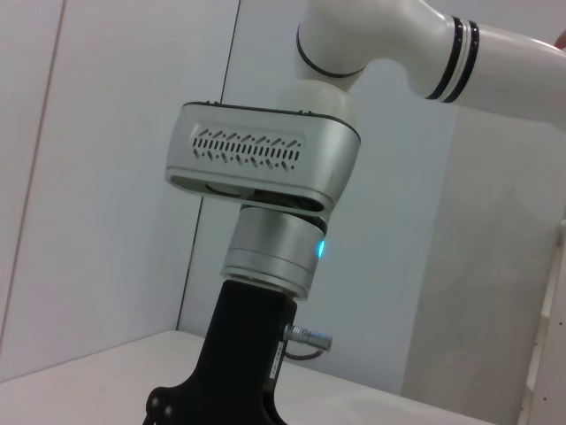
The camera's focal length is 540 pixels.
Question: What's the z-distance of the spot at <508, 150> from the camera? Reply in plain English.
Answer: In this image, the depth of the spot at <508, 150> is roughly 1743 mm.

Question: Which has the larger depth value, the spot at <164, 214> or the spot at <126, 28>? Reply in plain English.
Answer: Checking the spot at <164, 214> against the spot at <126, 28>, the farther from the camera turns out to be the spot at <164, 214>.

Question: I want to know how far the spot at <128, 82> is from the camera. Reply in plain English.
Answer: In camera coordinates, the spot at <128, 82> has a depth of 684 mm.

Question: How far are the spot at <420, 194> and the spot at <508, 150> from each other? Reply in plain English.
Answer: The spot at <420, 194> and the spot at <508, 150> are 1013 mm apart.

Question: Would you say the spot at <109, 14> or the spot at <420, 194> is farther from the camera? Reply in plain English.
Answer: Ranking the spot at <109, 14> and the spot at <420, 194> by depth, the farther comes out as the spot at <420, 194>.

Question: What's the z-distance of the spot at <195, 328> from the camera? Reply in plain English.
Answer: The spot at <195, 328> is at a depth of 926 mm.

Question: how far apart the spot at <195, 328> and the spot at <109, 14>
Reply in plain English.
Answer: Going straight from the spot at <195, 328> to the spot at <109, 14> covers 524 mm.

